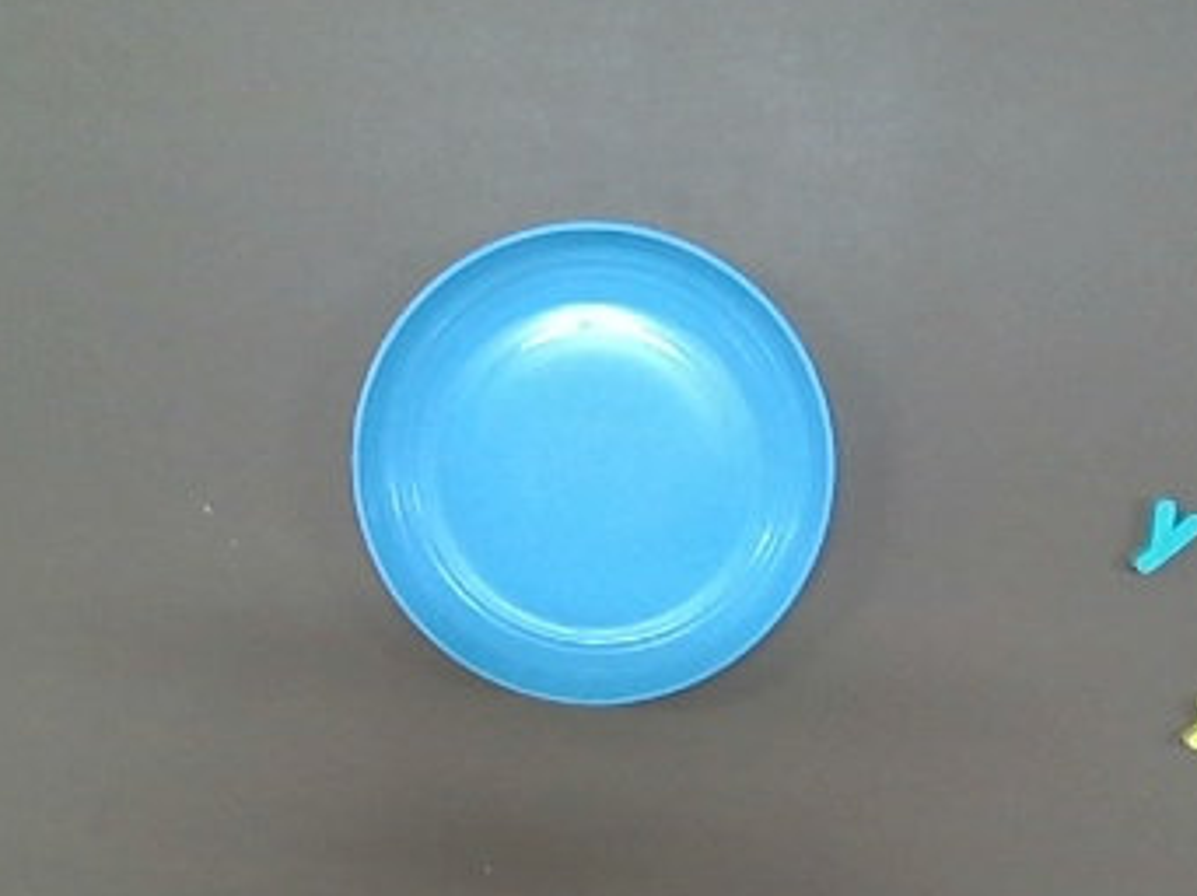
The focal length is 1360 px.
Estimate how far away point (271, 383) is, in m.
0.573
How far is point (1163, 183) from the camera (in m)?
0.551
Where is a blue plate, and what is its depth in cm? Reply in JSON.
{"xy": [589, 428], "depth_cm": 56.8}
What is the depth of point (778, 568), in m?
0.569
